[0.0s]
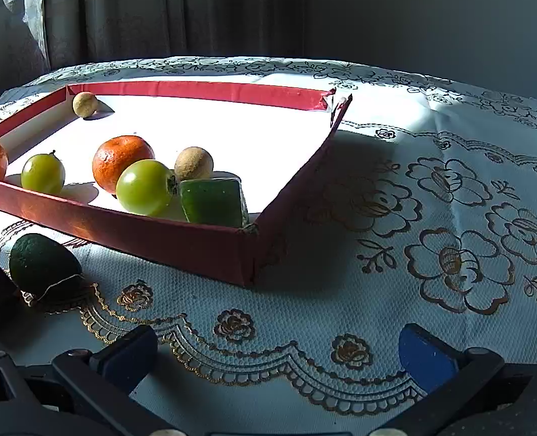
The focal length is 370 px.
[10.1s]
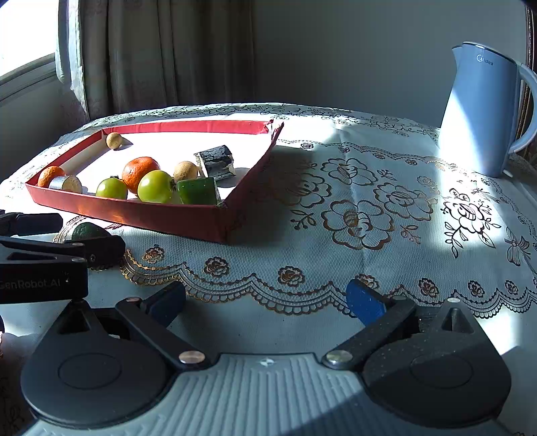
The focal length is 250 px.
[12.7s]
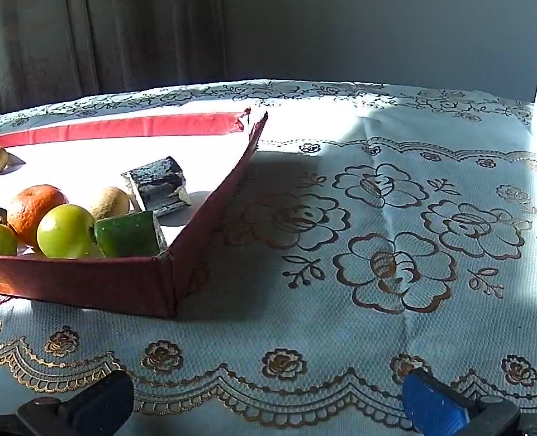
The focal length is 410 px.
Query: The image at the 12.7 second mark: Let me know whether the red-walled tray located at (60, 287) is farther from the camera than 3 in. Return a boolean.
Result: true
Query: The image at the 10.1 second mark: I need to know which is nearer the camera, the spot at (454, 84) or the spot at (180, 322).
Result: Closer: the spot at (180, 322)
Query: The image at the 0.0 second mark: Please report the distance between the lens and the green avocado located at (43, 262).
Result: Maybe 6.4 in.
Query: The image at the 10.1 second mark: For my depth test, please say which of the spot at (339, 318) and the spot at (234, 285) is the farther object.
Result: The more distant is the spot at (234, 285).
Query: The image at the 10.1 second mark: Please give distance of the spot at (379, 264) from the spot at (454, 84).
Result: The distance is about 16.3 in.
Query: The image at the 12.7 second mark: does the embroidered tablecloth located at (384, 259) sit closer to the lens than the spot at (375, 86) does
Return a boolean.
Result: true
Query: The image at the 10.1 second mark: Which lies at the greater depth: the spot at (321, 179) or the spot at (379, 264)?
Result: The spot at (321, 179), by depth.
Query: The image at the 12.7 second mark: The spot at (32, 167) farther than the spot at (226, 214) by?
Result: The spot at (32, 167) sits 3.5 in further back.
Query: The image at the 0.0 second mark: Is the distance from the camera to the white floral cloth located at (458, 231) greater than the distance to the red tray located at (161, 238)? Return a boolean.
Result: true
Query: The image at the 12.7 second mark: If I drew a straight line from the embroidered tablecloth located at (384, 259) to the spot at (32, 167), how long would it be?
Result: I'd say 12.9 in.
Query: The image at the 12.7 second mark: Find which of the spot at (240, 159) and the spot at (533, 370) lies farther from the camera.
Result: The spot at (240, 159) is further.
